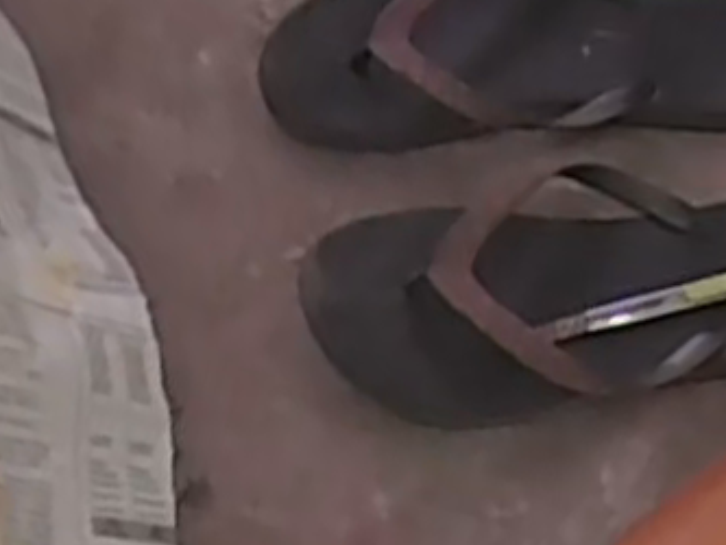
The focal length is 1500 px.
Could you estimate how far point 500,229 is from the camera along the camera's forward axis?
69.6 cm

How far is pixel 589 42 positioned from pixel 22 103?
0.27 m

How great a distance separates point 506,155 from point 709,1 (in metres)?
0.14

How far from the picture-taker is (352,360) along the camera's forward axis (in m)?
0.70

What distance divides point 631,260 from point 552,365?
79 mm

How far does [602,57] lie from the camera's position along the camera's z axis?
2.441ft

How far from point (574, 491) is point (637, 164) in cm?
16.2

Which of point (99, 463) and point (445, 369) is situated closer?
point (99, 463)

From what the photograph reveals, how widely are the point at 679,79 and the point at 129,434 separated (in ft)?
1.04

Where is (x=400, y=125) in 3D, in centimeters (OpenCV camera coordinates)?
(1.8, -7.1, 73.1)

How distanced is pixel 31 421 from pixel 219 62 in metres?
0.25

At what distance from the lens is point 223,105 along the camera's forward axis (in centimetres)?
77.4

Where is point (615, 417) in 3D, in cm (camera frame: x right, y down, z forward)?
(11.3, 6.5, 66.6)

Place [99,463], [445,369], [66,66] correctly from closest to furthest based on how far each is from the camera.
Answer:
1. [99,463]
2. [445,369]
3. [66,66]

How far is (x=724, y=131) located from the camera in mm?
734

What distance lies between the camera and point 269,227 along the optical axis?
749mm

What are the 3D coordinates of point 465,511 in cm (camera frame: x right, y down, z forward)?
(4.6, 10.5, 66.7)

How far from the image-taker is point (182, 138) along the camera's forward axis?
768 mm

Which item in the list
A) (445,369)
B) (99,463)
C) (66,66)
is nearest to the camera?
(99,463)

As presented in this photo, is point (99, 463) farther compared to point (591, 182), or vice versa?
point (591, 182)

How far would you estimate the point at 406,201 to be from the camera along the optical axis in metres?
0.73

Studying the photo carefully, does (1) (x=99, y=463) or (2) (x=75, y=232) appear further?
(2) (x=75, y=232)

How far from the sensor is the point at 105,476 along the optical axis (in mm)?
613
